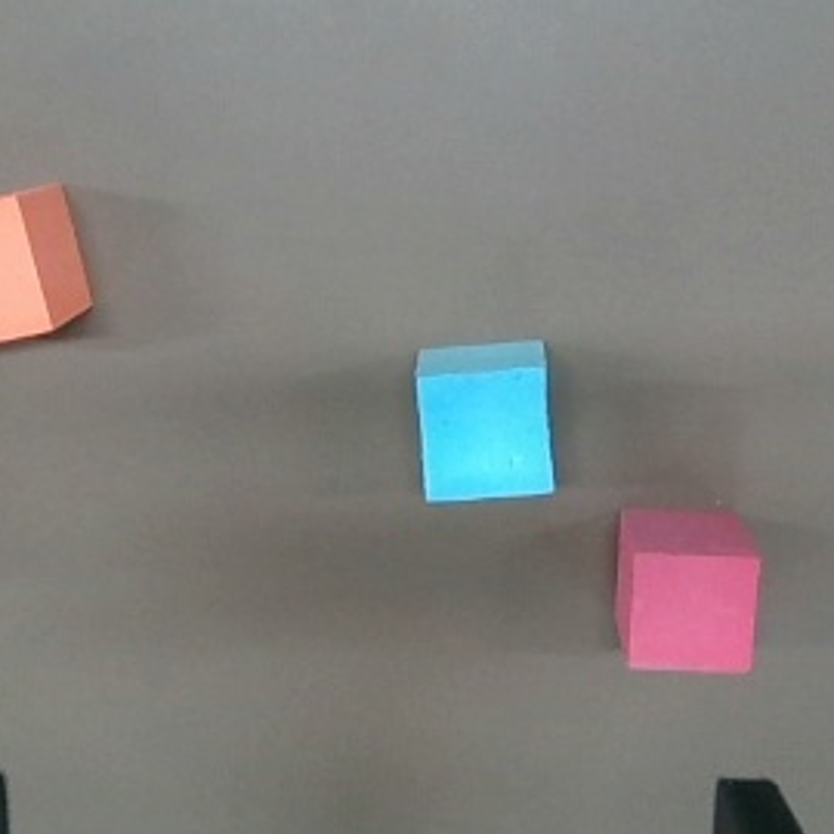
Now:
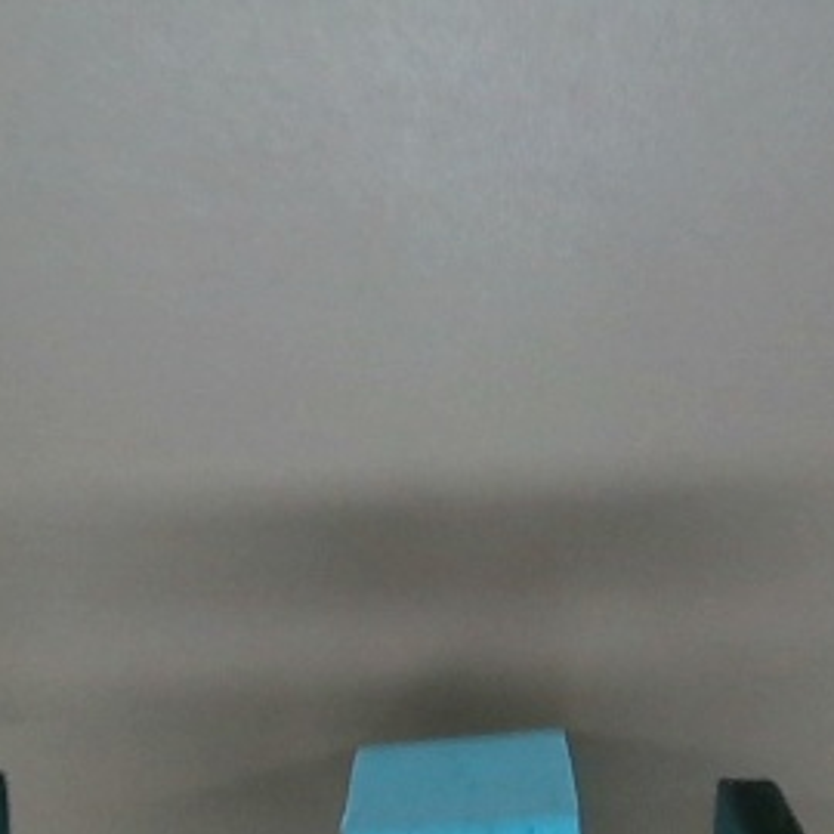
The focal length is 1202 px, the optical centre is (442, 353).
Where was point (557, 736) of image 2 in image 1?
[538, 342]
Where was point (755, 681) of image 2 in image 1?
[655, 313]
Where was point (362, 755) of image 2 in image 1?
[424, 351]
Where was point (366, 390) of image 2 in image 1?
[427, 134]
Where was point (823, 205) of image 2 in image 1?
[706, 24]
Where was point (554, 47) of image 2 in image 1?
out of view
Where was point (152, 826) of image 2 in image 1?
[297, 395]
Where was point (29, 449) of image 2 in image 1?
[225, 168]
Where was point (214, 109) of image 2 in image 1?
out of view
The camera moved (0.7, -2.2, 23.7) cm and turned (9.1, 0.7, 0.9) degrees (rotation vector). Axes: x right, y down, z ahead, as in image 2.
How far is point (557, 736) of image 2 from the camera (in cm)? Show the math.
Match in image 1: (538, 342)
Lens distortion: small
With the camera's turn undone = (538, 342) rotated by (-9.1, -0.7, -0.9) degrees = (526, 533)
Shift in y = 533 - 736 = -203 px
Pixels from centre = 533 - 353 = 180 px
Depth = (focal length · move down - pixels from centre · move ahead) / shift = (1202 · (-2.2) - 180 · 23.7) / (-203) = (-2644.4 - 4266) / (-203) = -6910.4 / (-203) = 34.0 cm
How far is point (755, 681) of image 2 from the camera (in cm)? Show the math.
Match in image 1: (655, 313)
Lens distortion: small
With the camera's turn undone = (655, 313) rotated by (-9.1, -0.7, -0.9) degrees = (642, 501)
Shift in y = 501 - 681 = -180 px
Pixels from centre = 501 - 353 = 148 px
Depth = (focal length · move down - pixels from centre · move ahead) / shift = (1202 · (-2.2) - 148 · 23.7) / (-180) = (-2644.4 - 3507.6) / (-180) = -6152 / (-180) = 34.2 cm
